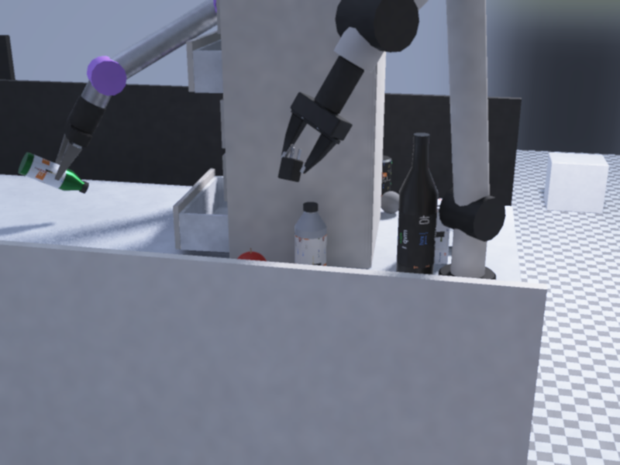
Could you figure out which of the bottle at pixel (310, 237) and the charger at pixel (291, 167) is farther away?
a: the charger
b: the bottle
b
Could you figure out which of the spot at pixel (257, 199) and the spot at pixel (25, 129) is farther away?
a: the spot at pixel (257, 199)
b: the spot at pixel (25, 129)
b
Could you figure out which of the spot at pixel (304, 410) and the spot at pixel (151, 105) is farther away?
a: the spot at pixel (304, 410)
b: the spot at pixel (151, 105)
b
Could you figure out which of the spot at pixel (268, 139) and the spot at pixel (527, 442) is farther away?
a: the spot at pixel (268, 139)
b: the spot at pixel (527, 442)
a
